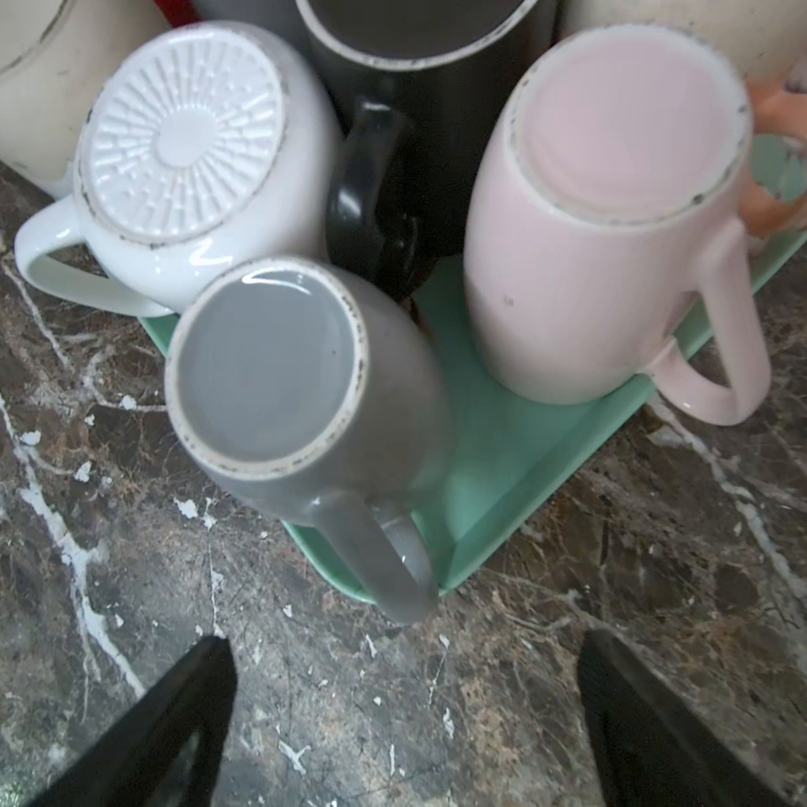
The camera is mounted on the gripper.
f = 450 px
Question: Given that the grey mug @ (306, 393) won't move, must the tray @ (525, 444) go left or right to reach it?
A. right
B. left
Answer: B.

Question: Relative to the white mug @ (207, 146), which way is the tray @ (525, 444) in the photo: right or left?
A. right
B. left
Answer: A.

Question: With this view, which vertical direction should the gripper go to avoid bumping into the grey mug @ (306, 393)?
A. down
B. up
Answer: A.

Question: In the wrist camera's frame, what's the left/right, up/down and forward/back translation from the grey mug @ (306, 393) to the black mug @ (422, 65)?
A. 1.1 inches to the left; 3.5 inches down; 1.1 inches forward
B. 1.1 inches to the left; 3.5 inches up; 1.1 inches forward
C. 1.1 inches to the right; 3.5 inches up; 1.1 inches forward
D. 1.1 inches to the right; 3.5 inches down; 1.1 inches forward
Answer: C.

